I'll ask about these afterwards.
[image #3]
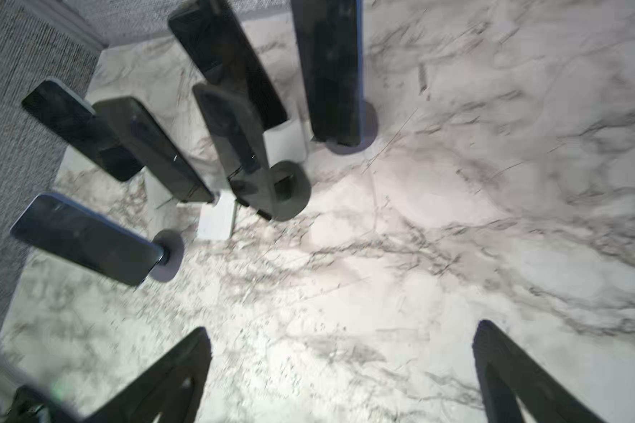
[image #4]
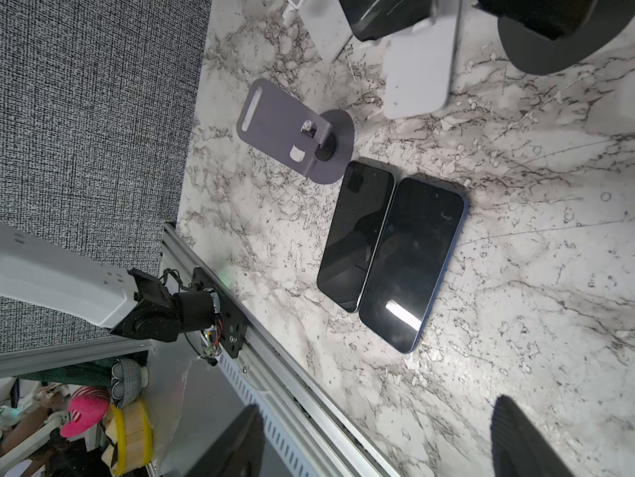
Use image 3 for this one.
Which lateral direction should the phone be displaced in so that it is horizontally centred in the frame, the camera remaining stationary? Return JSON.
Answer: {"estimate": "right"}
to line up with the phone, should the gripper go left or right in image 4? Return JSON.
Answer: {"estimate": "right"}
